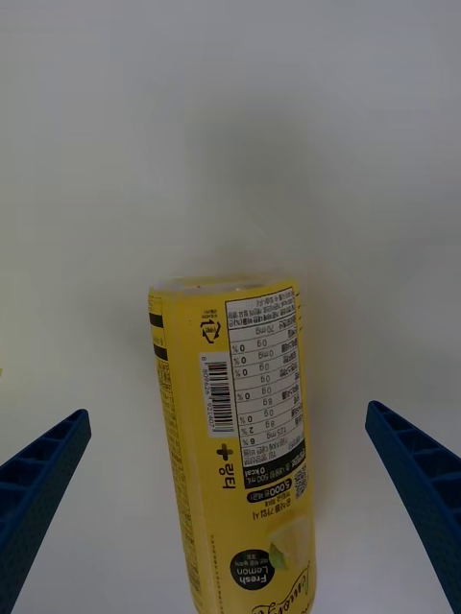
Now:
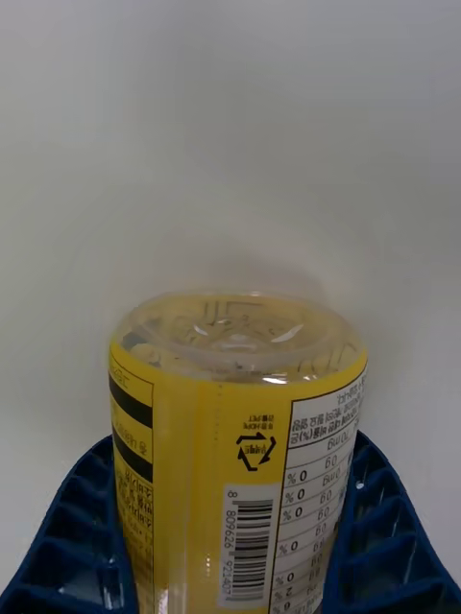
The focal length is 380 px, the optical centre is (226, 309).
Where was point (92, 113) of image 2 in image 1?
[143, 174]
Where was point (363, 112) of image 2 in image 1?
[298, 149]
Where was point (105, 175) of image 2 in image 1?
[152, 209]
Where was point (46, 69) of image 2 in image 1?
[117, 154]
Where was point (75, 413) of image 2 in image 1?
[141, 373]
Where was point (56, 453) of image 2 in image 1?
[130, 404]
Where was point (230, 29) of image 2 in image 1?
[214, 115]
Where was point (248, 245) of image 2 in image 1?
[239, 242]
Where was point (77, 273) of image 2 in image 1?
[139, 274]
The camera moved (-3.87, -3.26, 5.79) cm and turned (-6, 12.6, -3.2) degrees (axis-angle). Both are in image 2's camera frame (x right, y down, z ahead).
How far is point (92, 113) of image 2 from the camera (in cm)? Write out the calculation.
In image 1: (143, 174)
Lens distortion: small
Without the rotation = (143, 174) rotated by (6, -12.6, 3.2) degrees = (53, 107)
Disparity in x = 53 - 92 = -39 px
Pixels from centre = 53 - 226 = -173 px
Depth = (focal length * move right - pixels from centre * move ahead) / disparity = (380 * (-3.87) - (-173) * 5.79) / (-39) = (-1470.6 - (-1001.67)) / (-39) = -468.93 / (-39) = 12.0 cm
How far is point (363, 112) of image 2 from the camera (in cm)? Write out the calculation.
In image 1: (298, 149)
Lens distortion: small
Without the rotation = (298, 149) rotated by (6, -12.6, 3.2) degrees = (225, 106)
Disparity in x = 225 - 363 = -138 px
Pixels from centre = 225 - 226 = -1 px
Depth = (focal length * move right - pixels from centre * move ahead) / disparity = (380 * (-3.87) - (-1) * 5.79) / (-138) = (-1470.6 - (-5.79)) / (-138) = -1464.81 / (-138) = 10.6 cm
